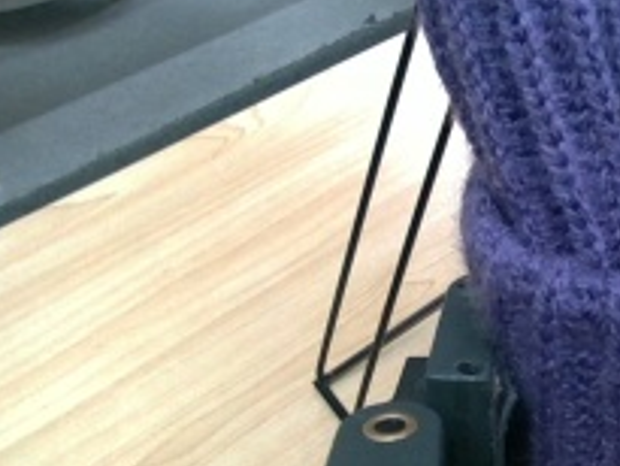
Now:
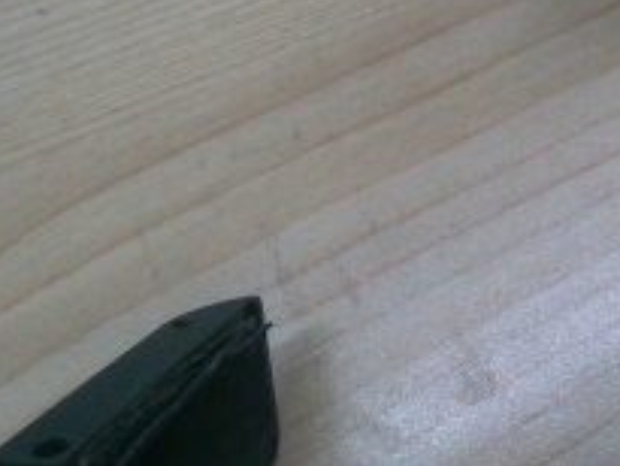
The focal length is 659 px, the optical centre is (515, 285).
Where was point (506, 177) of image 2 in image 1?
out of view
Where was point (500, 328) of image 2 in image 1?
out of view
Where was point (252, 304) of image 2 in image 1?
on the gripper
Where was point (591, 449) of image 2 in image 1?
out of view
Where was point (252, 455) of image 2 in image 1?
on the gripper
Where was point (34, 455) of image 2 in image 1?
on the gripper
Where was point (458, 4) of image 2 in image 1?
out of view
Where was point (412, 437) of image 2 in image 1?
out of view
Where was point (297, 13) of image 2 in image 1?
out of view
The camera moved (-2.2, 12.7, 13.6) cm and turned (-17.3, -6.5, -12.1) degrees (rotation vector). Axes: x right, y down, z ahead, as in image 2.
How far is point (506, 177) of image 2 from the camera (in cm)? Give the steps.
Same point in image 1: out of view, so can't triangulate
Estimated depth ~ 11.3 cm
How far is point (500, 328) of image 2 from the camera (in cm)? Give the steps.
Same point in image 1: out of view, so can't triangulate
Estimated depth ~ 10.5 cm
